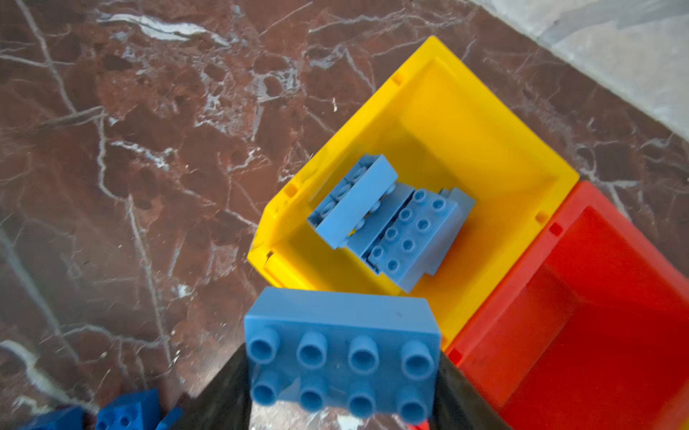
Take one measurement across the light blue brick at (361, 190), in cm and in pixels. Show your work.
Actual size ≈ 6.4 cm
Endpoints: (320, 236), (388, 162)
Apparent size = sqrt((388 - 320)^2 + (236 - 162)^2) = 100 px
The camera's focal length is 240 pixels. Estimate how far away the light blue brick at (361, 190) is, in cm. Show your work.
Distance from the camera = focal length * actual size / apparent size = 240 * 6.4 / 100 = 15.4 cm
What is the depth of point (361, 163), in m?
0.186
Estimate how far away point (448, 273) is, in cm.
16.9
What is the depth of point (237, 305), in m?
0.207
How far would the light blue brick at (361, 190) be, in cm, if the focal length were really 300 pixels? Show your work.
Distance from the camera = focal length * actual size / apparent size = 300 * 6.4 / 100 = 19.2 cm
